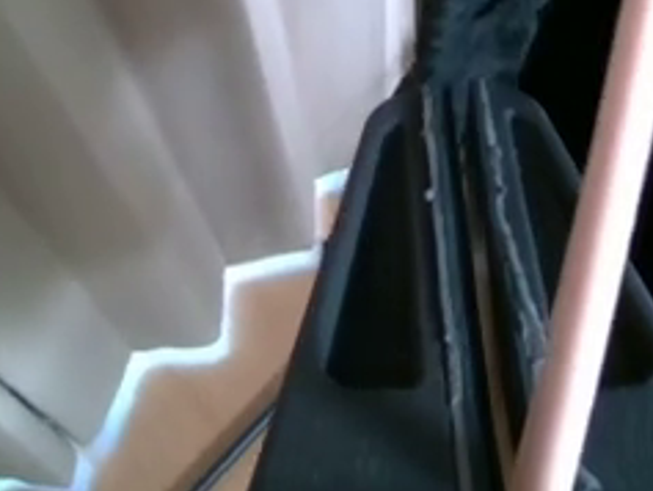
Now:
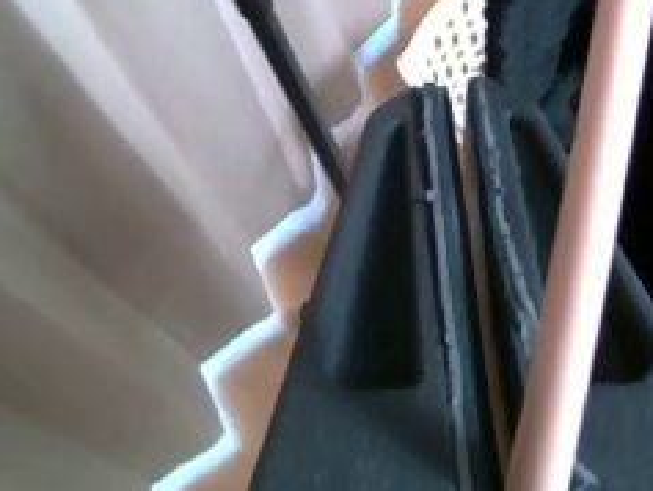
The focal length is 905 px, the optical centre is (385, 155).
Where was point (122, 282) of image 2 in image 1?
[176, 154]
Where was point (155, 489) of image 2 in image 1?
[134, 356]
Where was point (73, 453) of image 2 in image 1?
[73, 294]
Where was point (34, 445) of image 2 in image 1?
[43, 274]
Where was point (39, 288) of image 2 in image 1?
[105, 133]
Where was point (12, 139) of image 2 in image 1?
out of view
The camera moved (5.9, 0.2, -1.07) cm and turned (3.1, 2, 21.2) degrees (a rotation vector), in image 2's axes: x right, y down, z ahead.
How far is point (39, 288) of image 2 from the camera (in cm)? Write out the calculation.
Same point in image 1: (105, 133)
Lens distortion: small
With the camera's turn undone = (105, 133) rotated by (-3.1, -2, -21.2) degrees = (90, 291)
Shift in x = 90 - 39 = 51 px
Pixels from centre = 90 - 385 = -295 px
Depth = (focal length * move right - pixels from centre * move ahead) / shift = (905 * 5.9 - (-295) * (-1.07)) / 51 = (5339.5 - 315.65) / 51 = 5023.85 / 51 = 98.5 cm
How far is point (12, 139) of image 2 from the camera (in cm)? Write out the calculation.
Same point in image 1: out of view, so can't triangulate
Depth by eye ≈ 91.8 cm
